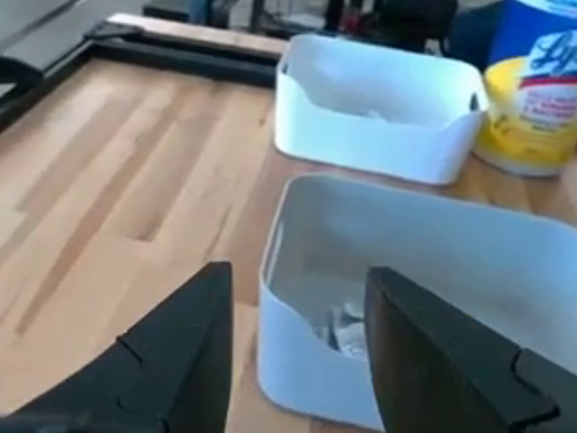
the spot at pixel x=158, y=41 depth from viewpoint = 31.2 inches
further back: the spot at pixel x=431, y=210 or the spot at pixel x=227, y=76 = the spot at pixel x=227, y=76
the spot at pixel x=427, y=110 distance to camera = 27.4 inches
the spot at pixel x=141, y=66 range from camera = 29.7 inches
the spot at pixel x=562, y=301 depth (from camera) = 16.2 inches
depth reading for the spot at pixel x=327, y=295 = 17.4 inches
